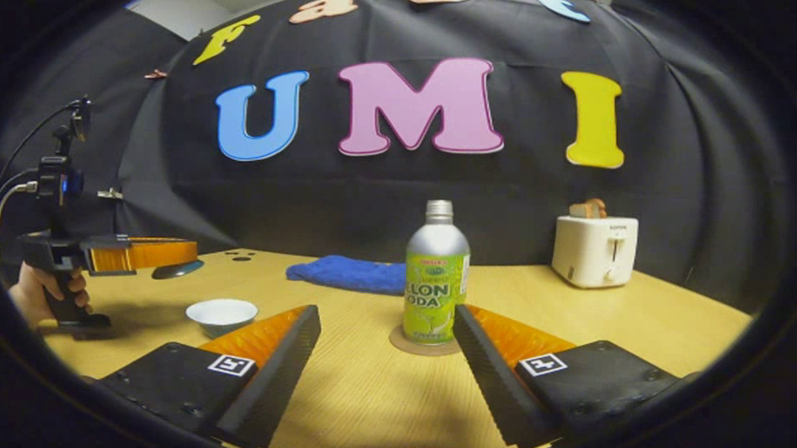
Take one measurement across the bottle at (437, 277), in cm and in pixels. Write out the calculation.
True size: about 6.2 cm
Edges: (405, 272), (467, 282)
Size in pixels = sqrt((467 - 405)^2 + (282 - 272)^2) = 63 px
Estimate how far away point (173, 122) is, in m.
0.65
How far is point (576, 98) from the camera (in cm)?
45.7
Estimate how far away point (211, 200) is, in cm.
67.7
